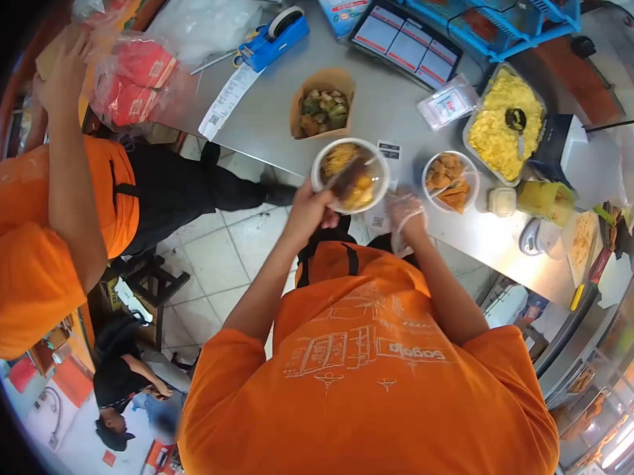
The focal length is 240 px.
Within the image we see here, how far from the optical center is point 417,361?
0.770ft

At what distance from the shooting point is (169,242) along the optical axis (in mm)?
1459

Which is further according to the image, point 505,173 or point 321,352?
point 505,173

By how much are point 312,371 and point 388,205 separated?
0.340 metres

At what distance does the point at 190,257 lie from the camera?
1470 millimetres

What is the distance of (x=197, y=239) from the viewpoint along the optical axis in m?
1.432

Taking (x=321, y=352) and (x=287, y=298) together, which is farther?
(x=287, y=298)

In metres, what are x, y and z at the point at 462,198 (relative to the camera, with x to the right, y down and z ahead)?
(0.292, -0.080, 0.428)

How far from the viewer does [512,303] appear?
3.654ft

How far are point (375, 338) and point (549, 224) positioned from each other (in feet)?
2.021

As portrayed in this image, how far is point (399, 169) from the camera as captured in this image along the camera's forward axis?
0.481m

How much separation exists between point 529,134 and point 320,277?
0.605m

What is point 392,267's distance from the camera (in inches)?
19.98

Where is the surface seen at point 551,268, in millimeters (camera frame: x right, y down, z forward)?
(744, 101, 503)

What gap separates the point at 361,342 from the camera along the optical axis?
27.6 cm

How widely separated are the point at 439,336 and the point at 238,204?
0.899m

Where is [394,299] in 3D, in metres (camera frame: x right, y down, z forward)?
(0.122, 0.100, 0.365)

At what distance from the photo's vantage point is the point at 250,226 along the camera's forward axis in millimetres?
1397

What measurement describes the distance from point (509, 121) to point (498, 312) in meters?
1.246

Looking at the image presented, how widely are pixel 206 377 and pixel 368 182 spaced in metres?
0.378
